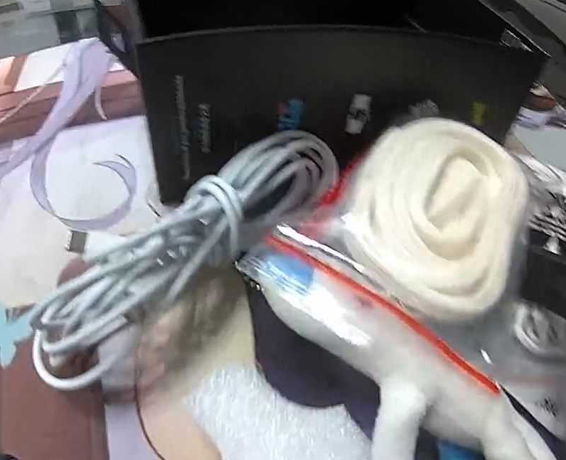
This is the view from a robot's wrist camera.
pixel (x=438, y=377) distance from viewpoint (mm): 100
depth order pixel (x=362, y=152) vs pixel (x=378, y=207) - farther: pixel (x=362, y=152)
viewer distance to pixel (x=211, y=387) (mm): 124
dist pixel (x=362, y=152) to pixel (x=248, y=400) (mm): 114
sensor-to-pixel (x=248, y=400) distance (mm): 118
